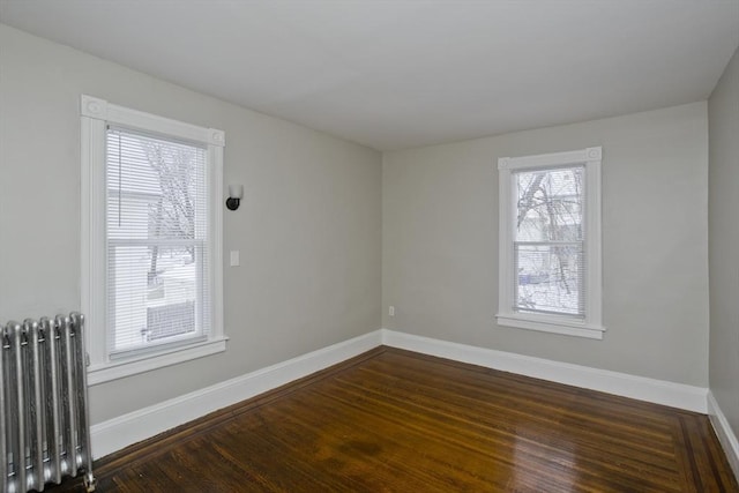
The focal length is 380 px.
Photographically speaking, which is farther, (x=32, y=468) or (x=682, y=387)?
(x=682, y=387)

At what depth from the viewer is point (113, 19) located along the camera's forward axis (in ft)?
6.70

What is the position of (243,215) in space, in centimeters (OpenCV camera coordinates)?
(-113, -28, 339)

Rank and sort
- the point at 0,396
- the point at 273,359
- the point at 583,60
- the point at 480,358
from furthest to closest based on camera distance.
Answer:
the point at 480,358 > the point at 273,359 > the point at 583,60 > the point at 0,396

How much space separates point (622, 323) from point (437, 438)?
2.14 metres

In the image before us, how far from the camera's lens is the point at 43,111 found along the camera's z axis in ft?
7.39

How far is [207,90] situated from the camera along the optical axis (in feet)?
9.88

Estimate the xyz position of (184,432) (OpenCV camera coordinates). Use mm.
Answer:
(-1375, 1379, 2812)

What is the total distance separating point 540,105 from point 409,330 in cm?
302

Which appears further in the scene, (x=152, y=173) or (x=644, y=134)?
(x=644, y=134)

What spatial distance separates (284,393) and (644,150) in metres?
3.97

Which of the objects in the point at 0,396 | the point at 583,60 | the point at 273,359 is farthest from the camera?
the point at 273,359

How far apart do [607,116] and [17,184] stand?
14.9 feet

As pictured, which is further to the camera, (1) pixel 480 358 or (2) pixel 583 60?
(1) pixel 480 358

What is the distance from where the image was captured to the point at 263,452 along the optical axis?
257 cm

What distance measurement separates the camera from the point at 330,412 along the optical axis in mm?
3158

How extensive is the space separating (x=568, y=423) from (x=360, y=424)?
1641 mm

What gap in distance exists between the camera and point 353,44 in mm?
2295

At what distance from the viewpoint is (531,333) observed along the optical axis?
402cm

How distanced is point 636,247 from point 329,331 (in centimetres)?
318

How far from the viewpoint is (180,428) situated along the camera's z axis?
9.38 feet

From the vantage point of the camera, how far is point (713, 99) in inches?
118

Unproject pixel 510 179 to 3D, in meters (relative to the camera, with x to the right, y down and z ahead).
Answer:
(1.53, -0.73, 4.11)
